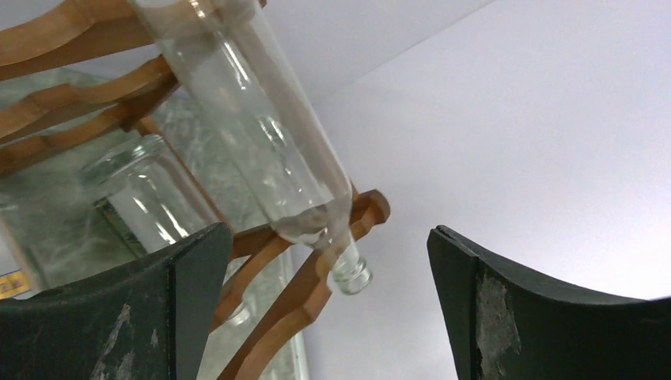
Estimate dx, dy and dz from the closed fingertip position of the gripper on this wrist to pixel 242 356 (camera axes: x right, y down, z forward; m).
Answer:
(-0.053, 0.081, 0.054)

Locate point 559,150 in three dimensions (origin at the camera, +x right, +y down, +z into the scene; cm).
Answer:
(23.2, -4.0, 36.3)

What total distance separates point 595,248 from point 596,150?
0.325 ft

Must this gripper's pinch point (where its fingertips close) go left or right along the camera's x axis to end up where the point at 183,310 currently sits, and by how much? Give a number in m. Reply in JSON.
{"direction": "left", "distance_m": 0.043}

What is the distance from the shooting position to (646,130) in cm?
31.9

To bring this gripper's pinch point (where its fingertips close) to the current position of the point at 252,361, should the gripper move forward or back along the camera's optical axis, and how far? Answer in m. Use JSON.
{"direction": "forward", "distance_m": 0.050}

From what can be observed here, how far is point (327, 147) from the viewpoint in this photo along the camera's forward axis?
0.246m

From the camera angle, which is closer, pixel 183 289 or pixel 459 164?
pixel 183 289

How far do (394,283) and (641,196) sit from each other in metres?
0.290

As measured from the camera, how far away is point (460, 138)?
430mm

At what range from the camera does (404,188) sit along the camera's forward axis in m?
0.475

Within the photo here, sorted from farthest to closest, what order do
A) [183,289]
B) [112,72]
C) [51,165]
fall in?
[112,72], [51,165], [183,289]

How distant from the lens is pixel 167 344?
96 mm

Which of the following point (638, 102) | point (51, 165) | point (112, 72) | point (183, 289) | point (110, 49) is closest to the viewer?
point (183, 289)

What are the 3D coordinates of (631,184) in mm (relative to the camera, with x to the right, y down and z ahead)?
(277, -3, 324)

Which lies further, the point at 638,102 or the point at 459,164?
the point at 459,164

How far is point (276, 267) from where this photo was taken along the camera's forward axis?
21.21 inches

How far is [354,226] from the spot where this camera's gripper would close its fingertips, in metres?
0.142

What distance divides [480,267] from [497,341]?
0.019 metres

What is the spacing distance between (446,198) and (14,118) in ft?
1.366

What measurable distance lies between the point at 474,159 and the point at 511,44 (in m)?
0.138

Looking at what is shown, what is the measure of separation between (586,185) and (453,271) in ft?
1.035

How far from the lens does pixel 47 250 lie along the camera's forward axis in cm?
33.1

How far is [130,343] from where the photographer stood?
0.079 metres

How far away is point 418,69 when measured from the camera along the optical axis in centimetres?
47.0

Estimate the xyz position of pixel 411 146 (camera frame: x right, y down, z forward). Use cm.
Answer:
(9.5, -5.7, 47.2)
